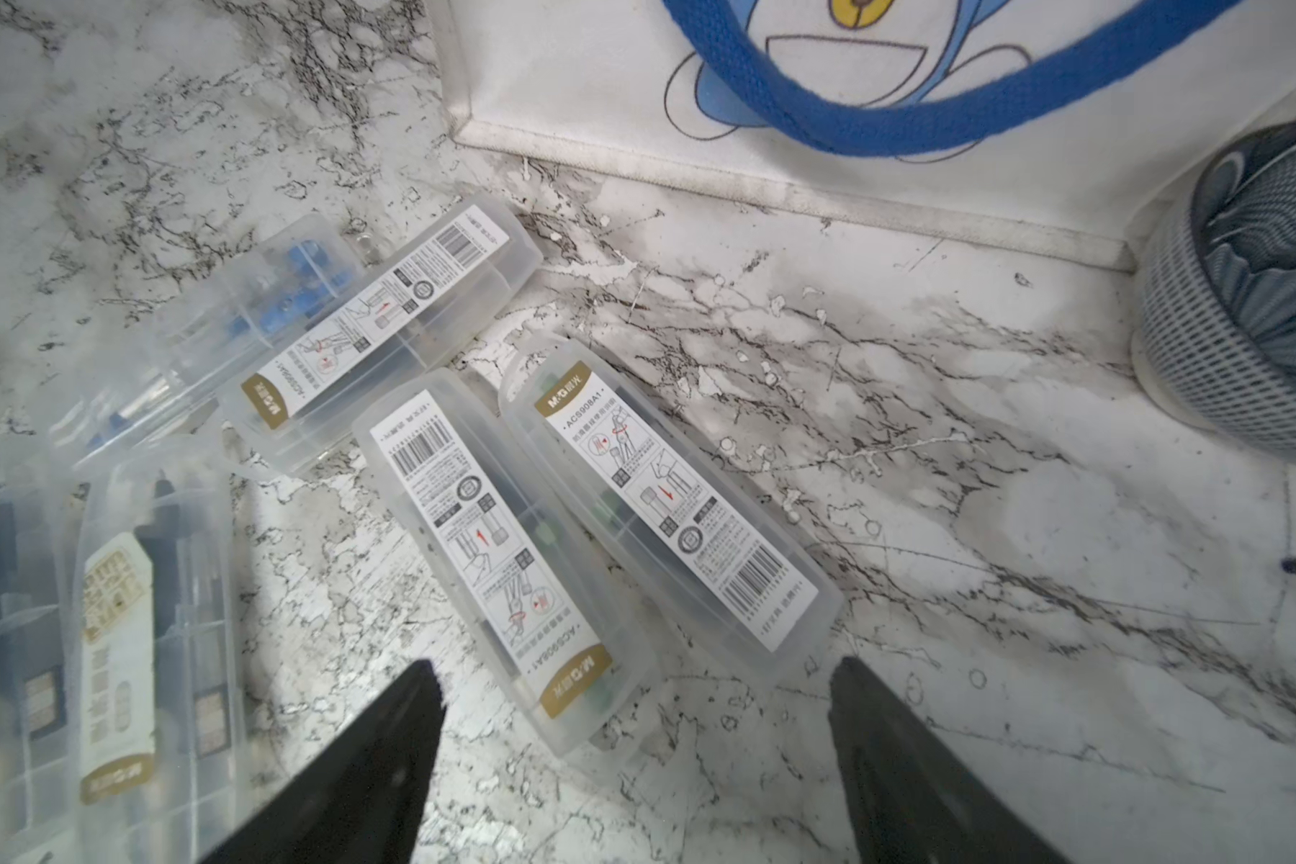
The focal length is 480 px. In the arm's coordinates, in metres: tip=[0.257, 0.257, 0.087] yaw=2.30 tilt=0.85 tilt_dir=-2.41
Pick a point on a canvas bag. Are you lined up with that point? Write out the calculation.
Canvas bag: pixel (1046, 142)
Spot straight below the gripper: (637, 672)
Error right in the image ~ 0.155 m
Error up in the image ~ 0.170 m
Image right, in the arm's axes = (cos(yaw), sin(yaw)) = (cos(2.30), sin(2.30)) = (-0.666, 0.746)
Image up, in the arm's axes = (-sin(yaw), cos(yaw)) = (-0.746, -0.666)
Move = error right * image right + error up * image up = 0.155 * (-0.666, 0.746) + 0.170 * (-0.746, -0.666) = (-0.230, 0.002) m
Target = tip + move = (0.257, 0.257) + (-0.230, 0.002) = (0.027, 0.259) m
Distance to move = sqrt((-0.230)**2 + 0.002**2) = 0.230 m
Lined up (within 0.02 m)? 0.230 >= 0.02, so no
